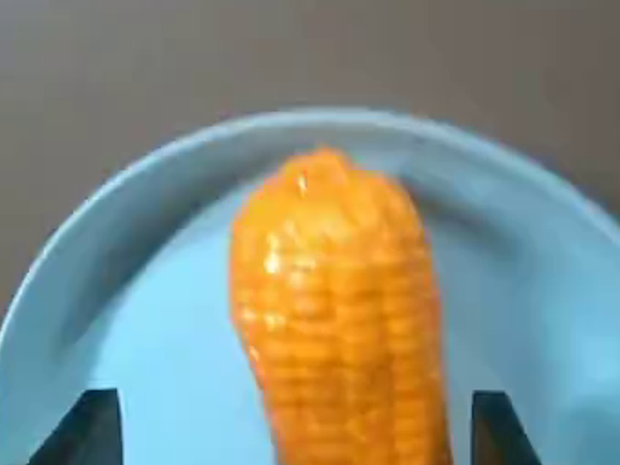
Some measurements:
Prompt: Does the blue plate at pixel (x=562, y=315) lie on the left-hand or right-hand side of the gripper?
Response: Right.

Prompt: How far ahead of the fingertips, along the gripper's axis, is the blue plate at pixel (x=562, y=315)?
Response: Around 1.5 centimetres.

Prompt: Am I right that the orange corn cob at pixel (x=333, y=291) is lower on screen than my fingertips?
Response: No.

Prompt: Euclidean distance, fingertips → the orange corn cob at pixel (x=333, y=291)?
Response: Around 3.8 centimetres.

